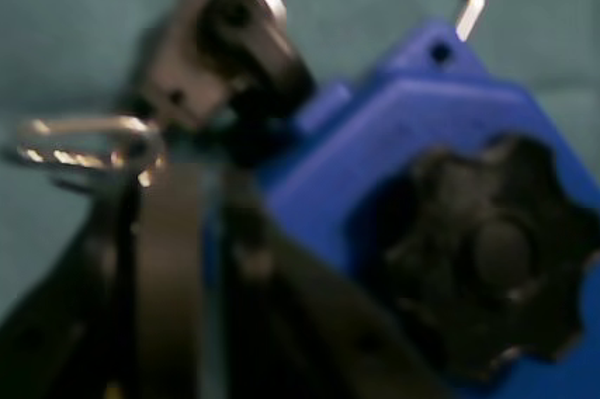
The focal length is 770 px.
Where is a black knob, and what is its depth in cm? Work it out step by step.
Pixel: (493, 240)
Endpoints: (474, 158), (512, 358)
Apparent size = √((512 − 474)² + (358 − 158)²) = 204 px
Real size ≈ 5.1 cm
Depth = focal length × real size ÷ apparent size = 770 × 5.1 ÷ 204 = 19.2 cm
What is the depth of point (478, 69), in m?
0.22
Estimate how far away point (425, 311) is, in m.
0.19
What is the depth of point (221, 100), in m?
0.21
